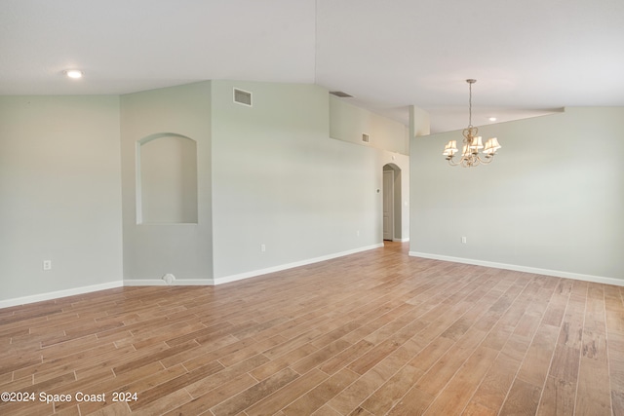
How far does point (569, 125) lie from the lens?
15.0ft

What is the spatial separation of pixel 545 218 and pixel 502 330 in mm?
3008

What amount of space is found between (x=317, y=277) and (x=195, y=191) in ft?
7.80

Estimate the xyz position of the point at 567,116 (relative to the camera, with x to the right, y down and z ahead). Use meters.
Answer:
(4.06, -1.46, 4.55)

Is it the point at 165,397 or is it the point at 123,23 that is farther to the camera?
the point at 123,23

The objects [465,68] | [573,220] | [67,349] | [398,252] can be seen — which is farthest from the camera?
[398,252]

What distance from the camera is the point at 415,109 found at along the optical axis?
618cm

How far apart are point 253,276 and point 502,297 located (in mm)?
3586

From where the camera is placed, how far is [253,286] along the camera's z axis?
4.20 m

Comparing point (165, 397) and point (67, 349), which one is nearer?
point (165, 397)

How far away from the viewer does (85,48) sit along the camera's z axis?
2934 millimetres

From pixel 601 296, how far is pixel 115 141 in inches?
280

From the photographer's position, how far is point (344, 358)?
231 cm

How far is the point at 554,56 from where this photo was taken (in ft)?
10.6

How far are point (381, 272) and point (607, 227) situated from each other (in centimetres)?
339

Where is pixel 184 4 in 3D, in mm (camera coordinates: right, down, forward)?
(-1086, -1740, 2449)

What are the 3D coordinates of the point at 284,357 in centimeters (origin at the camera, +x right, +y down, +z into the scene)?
(-23, 122, 234)

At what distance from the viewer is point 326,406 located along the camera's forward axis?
1.77 m

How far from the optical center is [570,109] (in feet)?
14.9

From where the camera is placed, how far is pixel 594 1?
2.27 meters

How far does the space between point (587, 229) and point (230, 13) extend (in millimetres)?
5724

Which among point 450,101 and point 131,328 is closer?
point 131,328

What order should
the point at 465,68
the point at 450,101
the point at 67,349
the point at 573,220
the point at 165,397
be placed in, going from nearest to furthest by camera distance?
the point at 165,397
the point at 67,349
the point at 465,68
the point at 573,220
the point at 450,101
